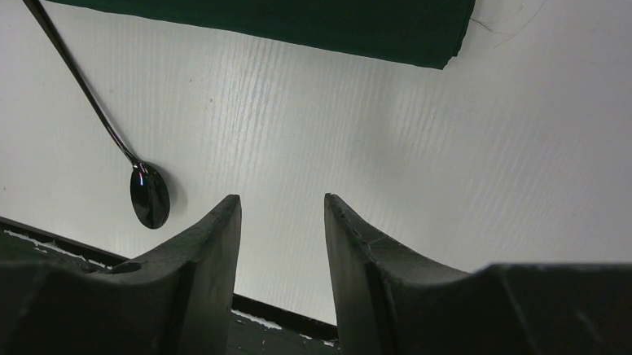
To center on the spoon, the arm must translate left.
In the gripper's forward direction, the gap from the tips to the spoon measures 3.1 inches.
